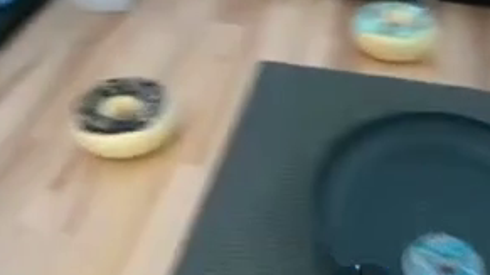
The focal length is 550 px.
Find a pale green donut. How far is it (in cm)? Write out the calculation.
Location: (396, 27)
Opposite edges: (352, 32), (436, 32)
Span in pixels = 436 - 352 = 84 px
Actual span ≈ 8.4 cm
Depth = focal length · actual span / span in pixels = 550 · 8.4 / 84 = 55.0 cm
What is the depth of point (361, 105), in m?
0.500
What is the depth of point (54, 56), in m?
0.533
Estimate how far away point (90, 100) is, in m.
0.443
